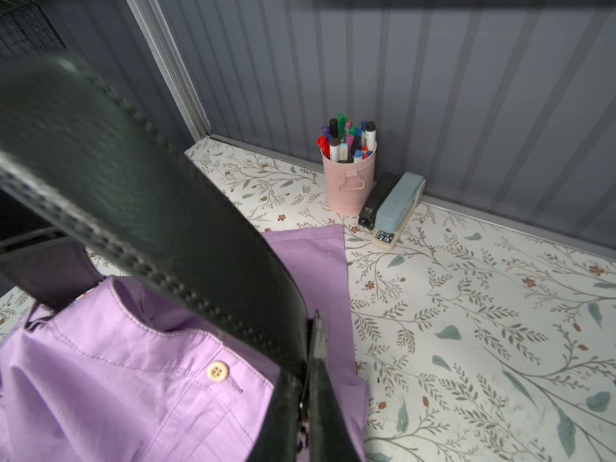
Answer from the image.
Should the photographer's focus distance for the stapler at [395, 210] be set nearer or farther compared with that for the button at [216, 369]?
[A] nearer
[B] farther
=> [B]
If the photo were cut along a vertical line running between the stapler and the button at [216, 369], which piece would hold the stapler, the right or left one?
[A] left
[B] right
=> [B]
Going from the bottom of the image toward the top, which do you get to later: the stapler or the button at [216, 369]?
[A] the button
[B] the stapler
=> [B]
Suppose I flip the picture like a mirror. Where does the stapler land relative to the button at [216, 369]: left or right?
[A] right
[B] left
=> [B]
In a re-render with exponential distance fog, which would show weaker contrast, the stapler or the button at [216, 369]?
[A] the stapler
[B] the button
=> [A]
